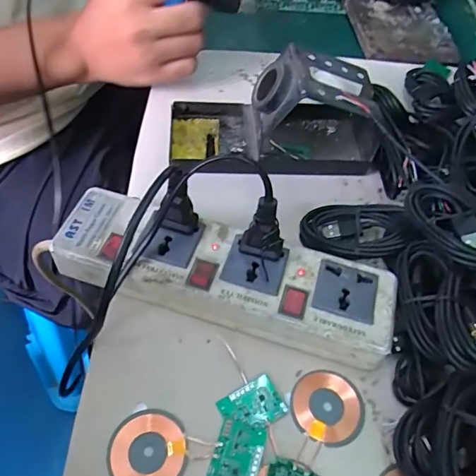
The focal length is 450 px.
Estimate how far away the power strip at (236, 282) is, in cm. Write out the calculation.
Opposite edges: (58, 230), (393, 326)
True size ~ 22.1 cm
Size in pixels = sqrt((393 - 58)**2 + (326 - 230)**2) = 348 px
Distance = focal length * true size / size in pixels = 450 * 22.1 / 348 = 28.6 cm
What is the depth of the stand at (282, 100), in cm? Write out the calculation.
Opposite edges: (172, 104), (378, 111)
True size ~ 16.1 cm
Size in pixels = sqrt((378 - 172)**2 + (111 - 104)**2) = 206 px
Distance = focal length * true size / size in pixels = 450 * 16.1 / 206 = 35.2 cm
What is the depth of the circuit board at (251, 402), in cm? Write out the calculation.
Opposite edges: (222, 417), (274, 385)
True size ~ 3.4 cm
Size in pixels = sqrt((274 - 222)**2 + (417 - 385)**2) = 61 px
Distance = focal length * true size / size in pixels = 450 * 3.4 / 61 = 25.1 cm
